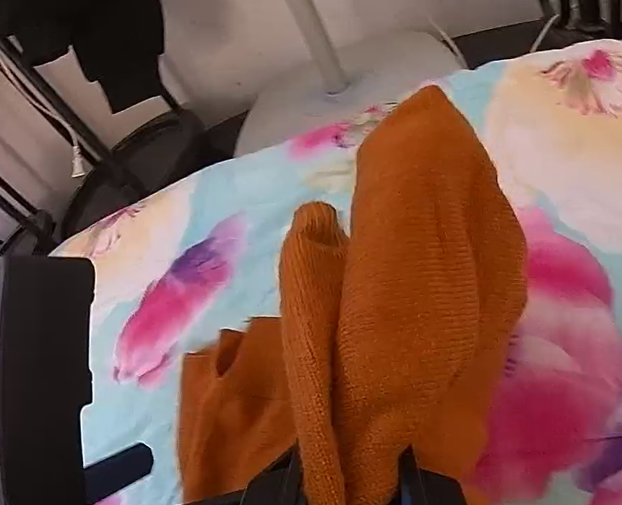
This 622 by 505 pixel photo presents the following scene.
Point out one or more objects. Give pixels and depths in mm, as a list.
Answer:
- floor fan (337, 83): 600 mm

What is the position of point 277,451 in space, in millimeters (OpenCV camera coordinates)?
(-21, 114, 239)

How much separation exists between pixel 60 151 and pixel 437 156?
1030 mm

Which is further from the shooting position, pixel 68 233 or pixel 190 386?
pixel 68 233

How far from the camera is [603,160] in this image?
0.262m

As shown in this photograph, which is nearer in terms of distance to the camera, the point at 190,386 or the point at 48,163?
the point at 190,386

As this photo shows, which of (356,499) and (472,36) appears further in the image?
(472,36)

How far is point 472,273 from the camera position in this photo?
11.1 cm

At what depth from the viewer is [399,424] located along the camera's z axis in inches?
3.75

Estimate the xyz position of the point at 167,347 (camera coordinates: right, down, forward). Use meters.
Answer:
(-0.117, 0.073, 0.344)

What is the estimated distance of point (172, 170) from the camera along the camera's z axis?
65.3 centimetres

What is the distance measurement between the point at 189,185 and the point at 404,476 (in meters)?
0.408

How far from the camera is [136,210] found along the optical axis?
46.9 centimetres

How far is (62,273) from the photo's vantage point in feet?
0.322

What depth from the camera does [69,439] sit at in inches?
3.36

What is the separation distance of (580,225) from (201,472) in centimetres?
28.6

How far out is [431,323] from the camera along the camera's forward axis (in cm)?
10.3

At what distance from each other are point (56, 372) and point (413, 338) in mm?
84
